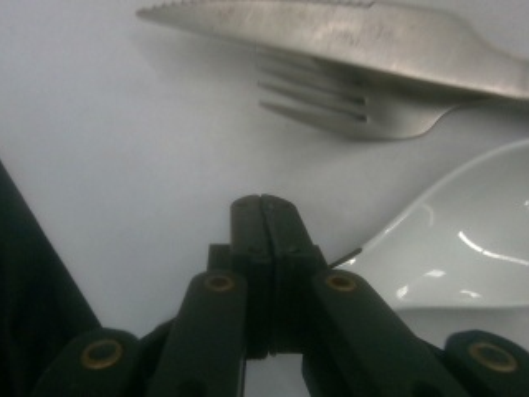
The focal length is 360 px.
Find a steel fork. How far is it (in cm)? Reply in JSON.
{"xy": [349, 103], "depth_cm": 11.5}
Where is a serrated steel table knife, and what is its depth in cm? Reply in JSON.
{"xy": [374, 38], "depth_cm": 10.4}
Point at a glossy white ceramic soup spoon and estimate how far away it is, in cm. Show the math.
Pixel: (488, 240)
Edge pixels: (459, 169), (461, 308)
Apparent span = √((461 − 459)² + (308 − 169)²) = 139 px
Real span ≈ 3.6 cm
Depth = focal length × real span ÷ apparent span = 360 × 3.6 ÷ 139 = 9.3 cm
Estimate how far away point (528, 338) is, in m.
0.087
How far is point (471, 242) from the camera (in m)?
0.090
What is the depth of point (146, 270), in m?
0.120
